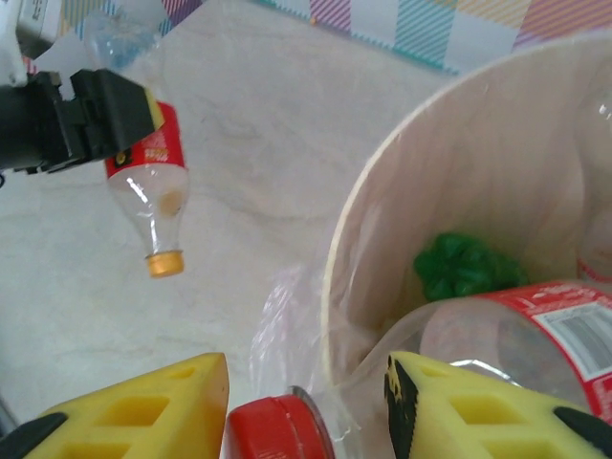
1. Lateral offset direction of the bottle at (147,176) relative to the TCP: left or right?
left
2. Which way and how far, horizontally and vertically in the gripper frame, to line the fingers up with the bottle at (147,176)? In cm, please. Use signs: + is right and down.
-13.2, 2.5
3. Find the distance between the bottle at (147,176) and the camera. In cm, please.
31.4
